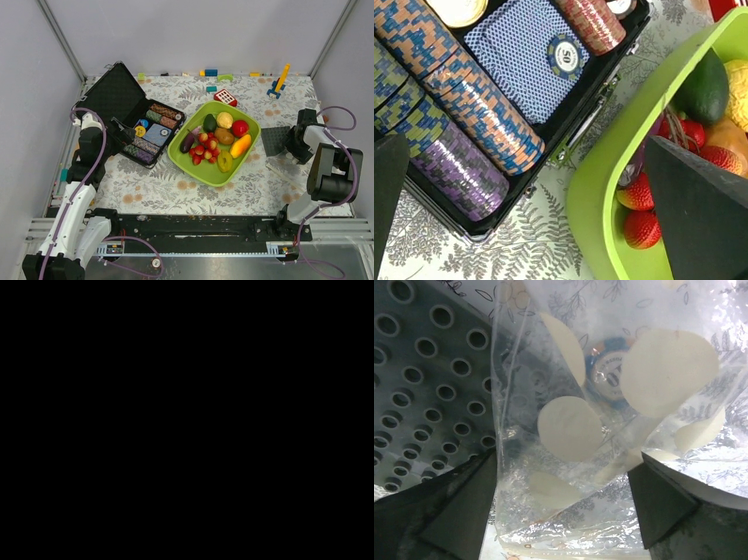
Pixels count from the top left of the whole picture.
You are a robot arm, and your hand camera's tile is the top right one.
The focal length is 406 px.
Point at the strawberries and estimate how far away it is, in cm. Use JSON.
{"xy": [637, 195], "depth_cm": 38.4}
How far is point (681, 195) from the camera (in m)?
0.113
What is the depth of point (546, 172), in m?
0.368
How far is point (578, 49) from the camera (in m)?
0.367
